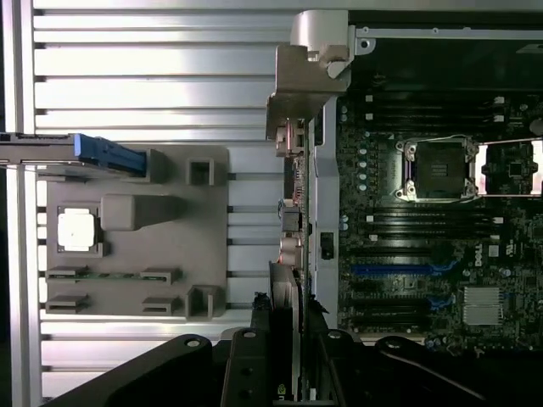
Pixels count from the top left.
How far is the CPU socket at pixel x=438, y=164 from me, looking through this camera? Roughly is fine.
I'd estimate 38 centimetres.
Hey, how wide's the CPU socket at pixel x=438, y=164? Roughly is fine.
8 centimetres
